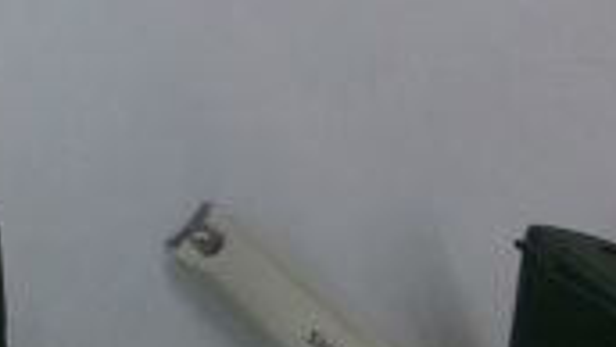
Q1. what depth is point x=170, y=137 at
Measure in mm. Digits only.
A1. 147

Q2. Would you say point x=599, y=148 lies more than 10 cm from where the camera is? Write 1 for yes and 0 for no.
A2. 1

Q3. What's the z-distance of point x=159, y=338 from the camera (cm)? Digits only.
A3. 13.6

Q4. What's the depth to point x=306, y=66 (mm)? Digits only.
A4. 150

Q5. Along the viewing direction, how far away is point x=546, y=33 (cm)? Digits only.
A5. 15.0

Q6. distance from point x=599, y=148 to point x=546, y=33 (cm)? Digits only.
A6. 2.3

